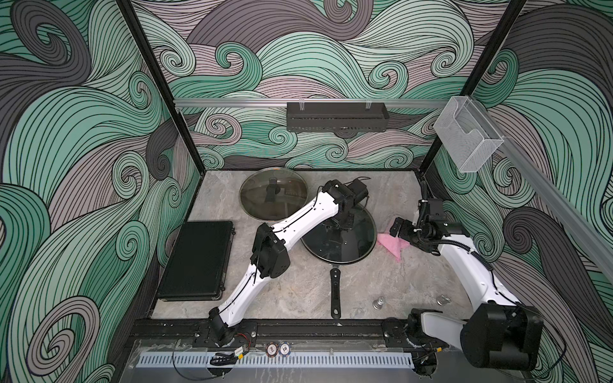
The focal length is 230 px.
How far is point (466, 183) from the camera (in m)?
0.96
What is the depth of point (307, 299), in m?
0.82
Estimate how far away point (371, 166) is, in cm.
127.0
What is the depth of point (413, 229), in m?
0.64
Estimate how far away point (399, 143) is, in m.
1.16
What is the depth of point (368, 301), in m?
0.82
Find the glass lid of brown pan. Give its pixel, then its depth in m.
(268, 194), 0.914 m
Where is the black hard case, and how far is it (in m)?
(201, 250), 0.888 m
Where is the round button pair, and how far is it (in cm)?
(272, 348), 72.2 cm
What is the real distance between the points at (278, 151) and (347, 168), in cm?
39.0
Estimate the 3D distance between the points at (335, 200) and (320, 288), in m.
0.41
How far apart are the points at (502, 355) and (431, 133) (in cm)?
93.8
